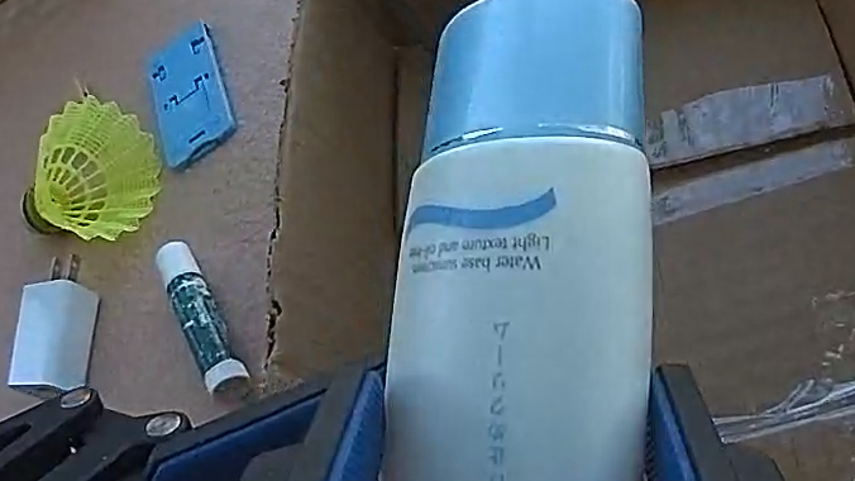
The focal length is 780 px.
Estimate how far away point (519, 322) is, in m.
0.110
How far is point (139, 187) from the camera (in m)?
0.314
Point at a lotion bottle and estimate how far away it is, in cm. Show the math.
Pixel: (521, 290)
Edge pixels: (392, 322), (650, 335)
Span in the image = sqrt((650 - 392)^2 + (335 - 322)^2) = 258 px
True span: about 4.0 cm
Distance = focal length * true span / span in the image = 780 * 4.0 / 258 = 12.1 cm
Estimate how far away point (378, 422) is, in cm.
11.3
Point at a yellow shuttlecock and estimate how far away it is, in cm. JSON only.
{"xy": [100, 165], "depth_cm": 30.3}
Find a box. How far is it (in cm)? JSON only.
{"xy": [845, 290], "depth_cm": 19.7}
